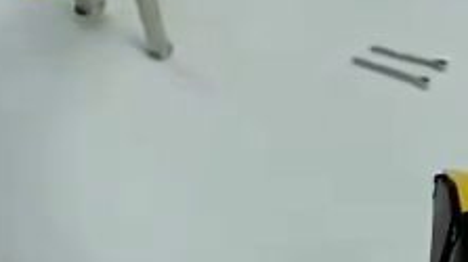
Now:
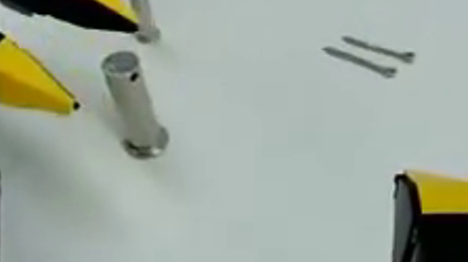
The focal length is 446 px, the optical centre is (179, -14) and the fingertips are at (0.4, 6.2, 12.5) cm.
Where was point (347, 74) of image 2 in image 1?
[376, 85]
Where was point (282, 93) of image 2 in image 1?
[307, 107]
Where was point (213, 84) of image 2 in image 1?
[233, 99]
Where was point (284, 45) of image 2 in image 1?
[306, 55]
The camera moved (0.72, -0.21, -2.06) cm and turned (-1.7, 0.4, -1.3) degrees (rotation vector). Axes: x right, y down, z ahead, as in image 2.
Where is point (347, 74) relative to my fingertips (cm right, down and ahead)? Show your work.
In image 1: (376, 85)
Lens distortion: too large to triangulate
Depth ≈ 26.8 cm
Right of the camera ≈ 10.8 cm
Down from the camera ≈ 5.7 cm
From the fingertips = (right, down, depth) − fingertips = (10.8, 5.7, 26.8) − (0.4, 6.2, 12.5) = (10.4, -0.5, 14.3) cm
If I closed now, would that point be between the fingertips? no
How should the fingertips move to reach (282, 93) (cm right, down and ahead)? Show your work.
In image 1: (307, 107)
Lens distortion: too large to triangulate
Depth ≈ 26.6 cm
Right of the camera ≈ 6.4 cm
Down from the camera ≈ 6.6 cm
From the fingertips = (right, down, depth) − fingertips = (6.4, 6.6, 26.6) − (0.4, 6.2, 12.5) = (6.0, 0.4, 14.1) cm
If I closed now, would that point be between the fingertips? no
